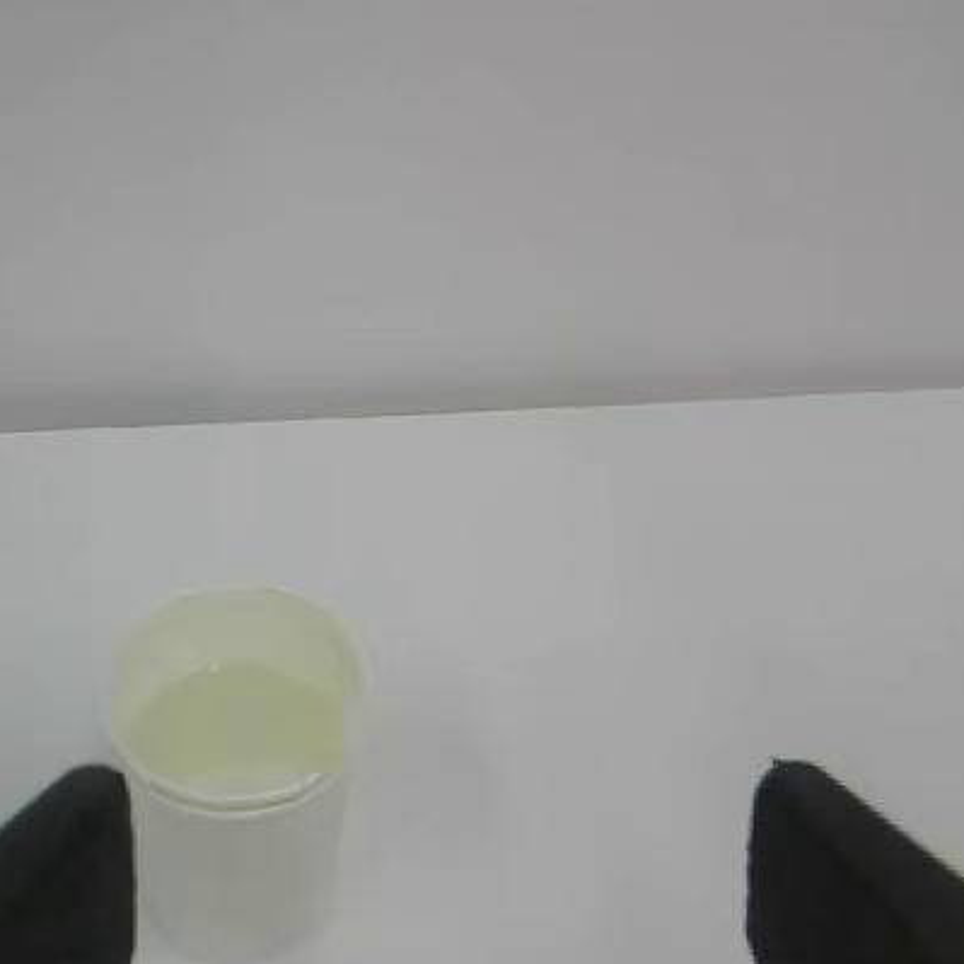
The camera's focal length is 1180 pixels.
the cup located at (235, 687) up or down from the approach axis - Down
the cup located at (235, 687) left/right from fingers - Left by 5.7 centimetres
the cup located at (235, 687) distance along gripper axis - 20.2 centimetres
